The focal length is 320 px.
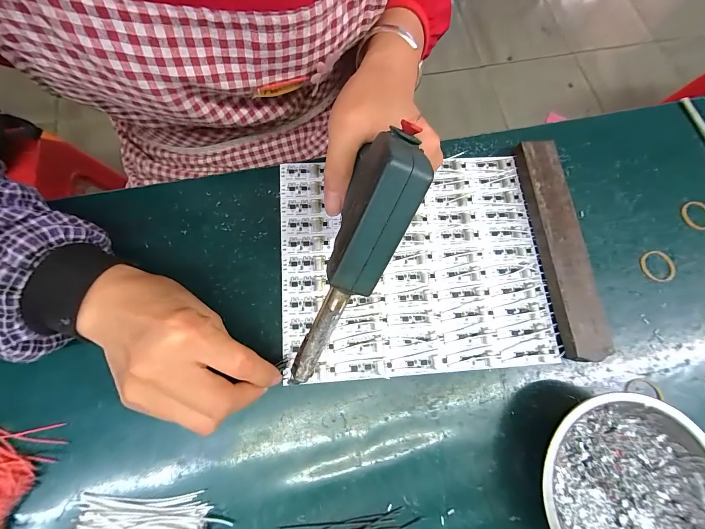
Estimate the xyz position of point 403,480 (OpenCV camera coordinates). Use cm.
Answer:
(3.9, 16.3, 24.3)

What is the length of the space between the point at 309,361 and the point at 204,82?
0.200 metres

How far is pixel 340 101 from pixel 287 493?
0.280 metres

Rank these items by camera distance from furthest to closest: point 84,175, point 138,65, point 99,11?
point 84,175
point 138,65
point 99,11

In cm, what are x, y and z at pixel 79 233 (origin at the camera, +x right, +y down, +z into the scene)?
(-19.7, -2.3, 22.9)

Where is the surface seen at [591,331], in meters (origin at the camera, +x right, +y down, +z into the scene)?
(0.194, 0.054, 0.259)

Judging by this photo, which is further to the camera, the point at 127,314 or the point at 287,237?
the point at 287,237

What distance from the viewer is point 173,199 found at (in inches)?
11.37

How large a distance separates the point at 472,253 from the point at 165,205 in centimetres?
28.1

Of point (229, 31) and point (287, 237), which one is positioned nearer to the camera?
point (229, 31)

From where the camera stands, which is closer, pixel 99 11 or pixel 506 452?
pixel 99 11

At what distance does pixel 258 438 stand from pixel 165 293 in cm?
13.1

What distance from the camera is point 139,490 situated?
9.16 inches

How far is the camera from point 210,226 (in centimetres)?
28.4

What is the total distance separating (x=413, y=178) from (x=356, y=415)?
191 mm

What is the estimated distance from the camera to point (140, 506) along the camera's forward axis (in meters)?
0.227

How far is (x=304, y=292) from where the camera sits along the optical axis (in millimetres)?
273

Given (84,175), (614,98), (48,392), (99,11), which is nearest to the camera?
(99,11)

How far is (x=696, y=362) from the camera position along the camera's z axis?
0.269 meters

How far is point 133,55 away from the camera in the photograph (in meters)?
0.185

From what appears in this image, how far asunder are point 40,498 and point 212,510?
11.8 cm

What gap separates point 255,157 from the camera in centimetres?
36.3

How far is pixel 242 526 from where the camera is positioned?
23.0 centimetres
